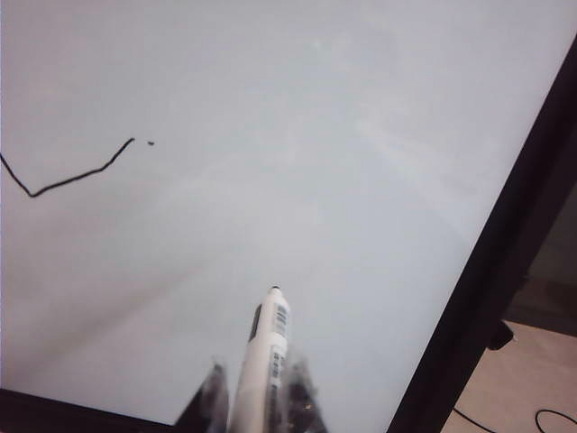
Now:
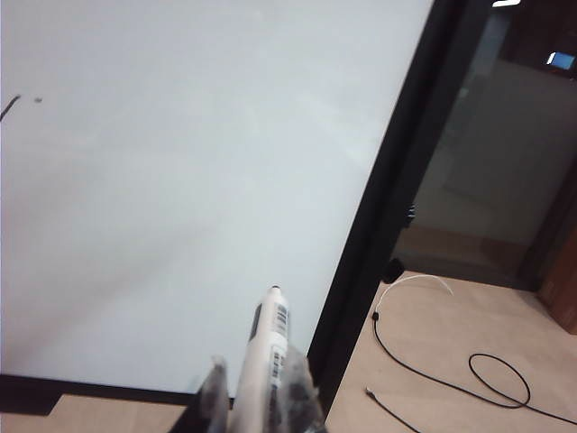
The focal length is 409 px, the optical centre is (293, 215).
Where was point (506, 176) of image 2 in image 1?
out of view
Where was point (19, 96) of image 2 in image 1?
[133, 138]
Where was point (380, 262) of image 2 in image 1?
[489, 325]
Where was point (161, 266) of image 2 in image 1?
[252, 311]
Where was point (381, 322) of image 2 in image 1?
hidden
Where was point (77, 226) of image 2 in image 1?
[174, 267]
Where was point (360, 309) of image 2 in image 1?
[461, 374]
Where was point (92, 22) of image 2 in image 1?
[212, 69]
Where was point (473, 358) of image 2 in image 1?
[541, 415]
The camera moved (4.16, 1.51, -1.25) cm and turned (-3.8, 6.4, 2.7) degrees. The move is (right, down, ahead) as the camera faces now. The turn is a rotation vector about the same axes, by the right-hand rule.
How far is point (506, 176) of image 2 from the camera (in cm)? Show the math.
Match in image 1: out of view, so can't triangulate
Estimated depth: about 212.0 cm
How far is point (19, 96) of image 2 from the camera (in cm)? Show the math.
Match in image 1: (133, 138)
Lens distortion: small
Corrected for the turn = (133, 138) rotated by (3.8, -6.4, -2.7) degrees = (70, 114)
Disparity in x = 70 - 19 = 51 px
Pixels from centre = 70 - 293 = -223 px
Depth = (focal length * move right - pixels from centre * move ahead) / disparity = (409 * 4.16 - (-223) * (-1.25)) / 51 = (1701.44 - 278.75) / 51 = 1422.69 / 51 = 27.9 cm
